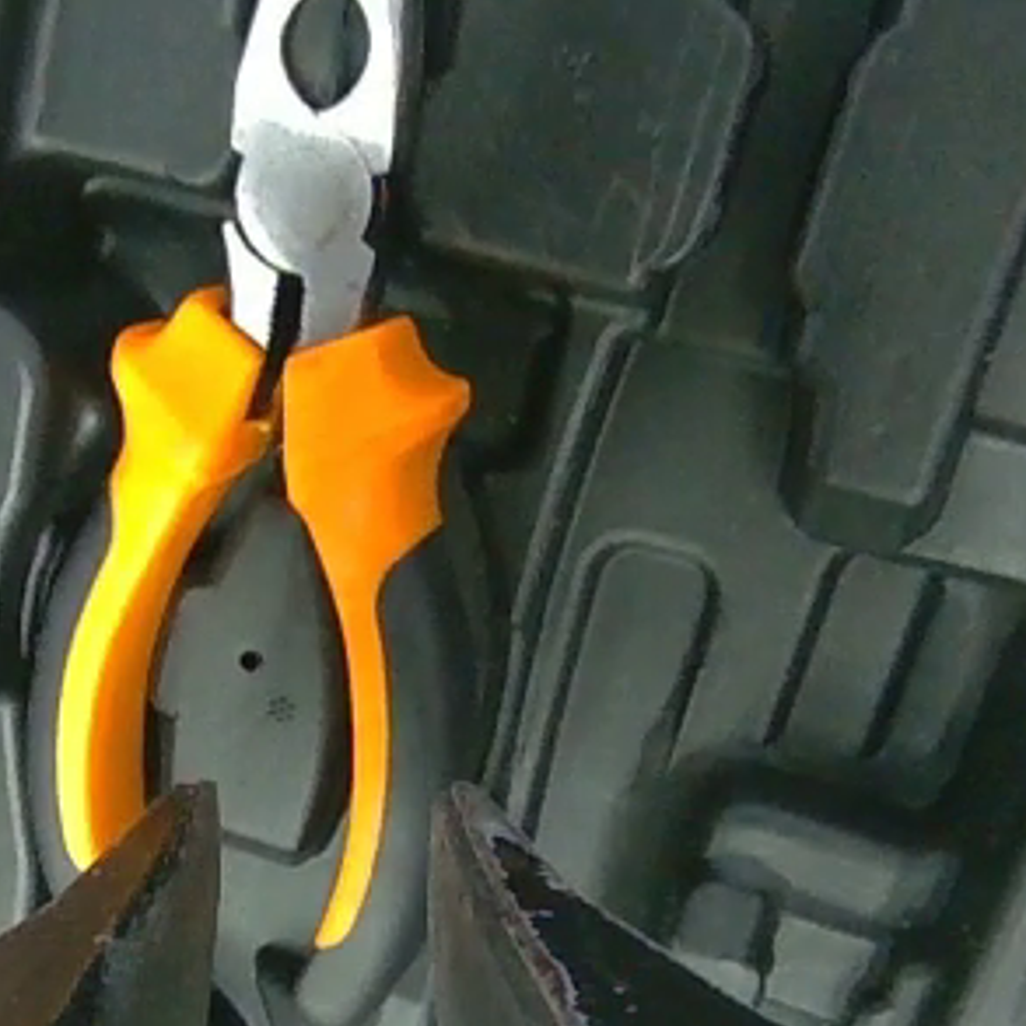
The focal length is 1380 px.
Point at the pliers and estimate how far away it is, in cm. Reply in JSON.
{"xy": [281, 362], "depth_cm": 15.5}
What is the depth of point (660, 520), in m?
0.171
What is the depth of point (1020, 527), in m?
0.145
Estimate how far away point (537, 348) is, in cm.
16.7
